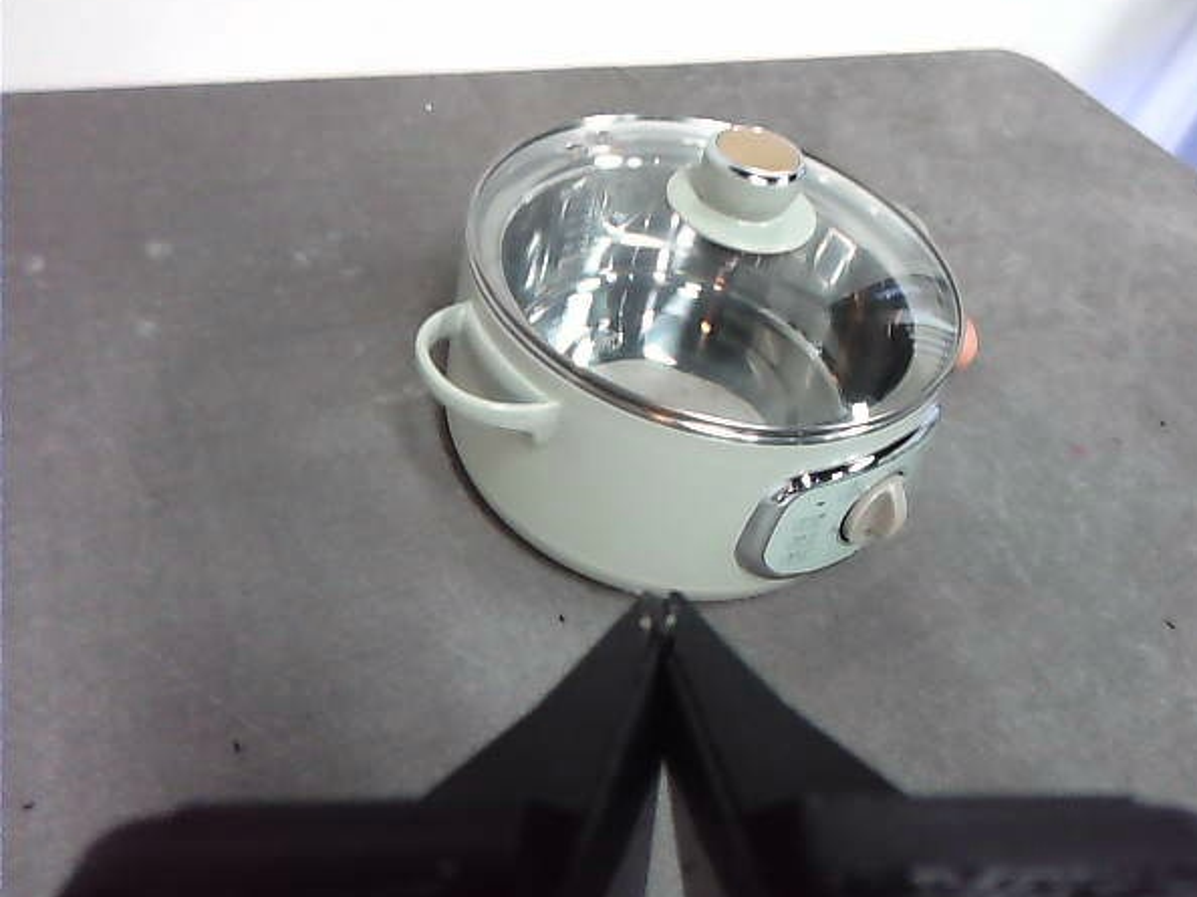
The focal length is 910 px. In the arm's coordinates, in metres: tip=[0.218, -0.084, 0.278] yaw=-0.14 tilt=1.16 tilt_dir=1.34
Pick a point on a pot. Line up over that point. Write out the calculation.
Pot: pixel (686, 357)
Where the gripper would land: below the picture
Gap right in the picture ≈ 0.064 m
Gap up in the picture ≈ 0.353 m
Picture right, in the arm's axes = (cos(yaw), sin(yaw)) = (cos(-0.14), sin(-0.14)) = (0.990, -0.140)
Picture up, in the arm's axes = (-sin(yaw), cos(yaw)) = (0.140, 0.990)
Move = gap right * picture right + gap up * picture up = 0.064 * (0.990, -0.140) + 0.353 * (0.140, 0.990) = (0.113, 0.341) m
Target = tip + move = (0.218, -0.084) + (0.113, 0.341) = (0.331, 0.257) m
Length of the move = sqrt(0.113^2 + 0.341^2) = 0.359 m
Lined up before moving (within 0.02 m)? 0.359 >= 0.02, so no
